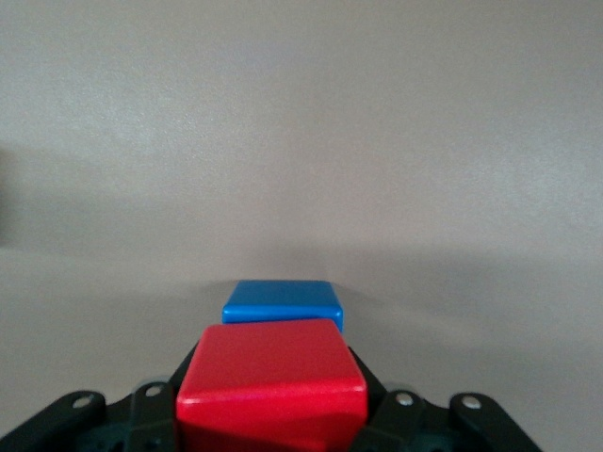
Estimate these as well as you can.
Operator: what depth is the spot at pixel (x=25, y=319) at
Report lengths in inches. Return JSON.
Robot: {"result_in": 7.7}
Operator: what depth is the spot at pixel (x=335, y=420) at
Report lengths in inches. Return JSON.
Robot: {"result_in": 4.1}
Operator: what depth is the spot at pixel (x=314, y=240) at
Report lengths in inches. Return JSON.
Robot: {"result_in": 7.7}
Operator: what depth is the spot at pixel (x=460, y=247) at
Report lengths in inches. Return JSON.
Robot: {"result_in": 7.8}
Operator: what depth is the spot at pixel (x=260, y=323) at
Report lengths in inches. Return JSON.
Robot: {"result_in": 5.7}
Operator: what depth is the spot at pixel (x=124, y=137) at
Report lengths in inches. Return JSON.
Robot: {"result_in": 7.5}
